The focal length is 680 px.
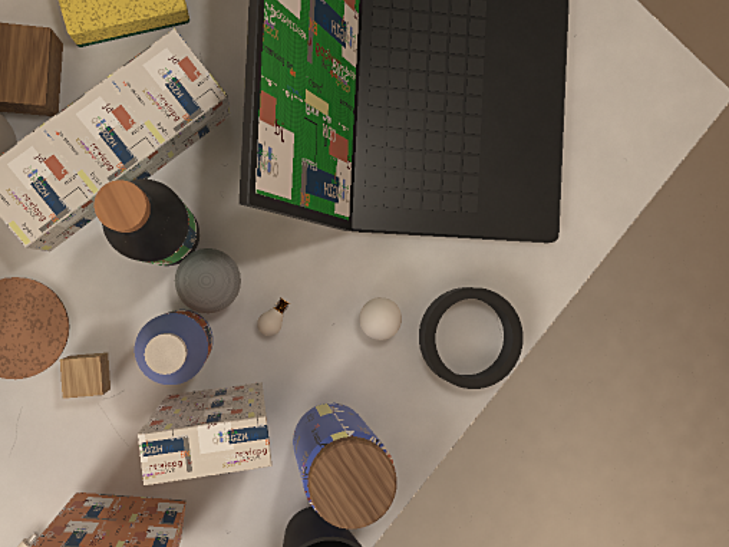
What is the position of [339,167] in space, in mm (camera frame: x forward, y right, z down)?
(611, -23, -95)

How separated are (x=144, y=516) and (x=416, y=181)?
0.387 meters

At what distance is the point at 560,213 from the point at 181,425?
42.5 centimetres

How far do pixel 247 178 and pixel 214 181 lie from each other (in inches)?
7.11

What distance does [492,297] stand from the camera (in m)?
0.655

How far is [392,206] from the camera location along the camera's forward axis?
651 mm

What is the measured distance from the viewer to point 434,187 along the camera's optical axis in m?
0.658

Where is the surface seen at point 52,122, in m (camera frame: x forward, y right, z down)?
(0.547, -0.254, -0.123)

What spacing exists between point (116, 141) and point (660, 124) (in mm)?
532

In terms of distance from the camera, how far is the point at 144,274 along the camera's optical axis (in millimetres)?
624

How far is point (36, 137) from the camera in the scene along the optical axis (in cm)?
54.5

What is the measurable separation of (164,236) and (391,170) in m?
0.255

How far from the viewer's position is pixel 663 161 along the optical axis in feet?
2.337

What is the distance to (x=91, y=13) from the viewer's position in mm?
587

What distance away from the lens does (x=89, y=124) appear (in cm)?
55.2

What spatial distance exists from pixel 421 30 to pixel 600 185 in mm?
237

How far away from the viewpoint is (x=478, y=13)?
2.193 ft

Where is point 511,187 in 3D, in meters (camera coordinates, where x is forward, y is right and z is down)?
(0.672, 0.143, -0.084)
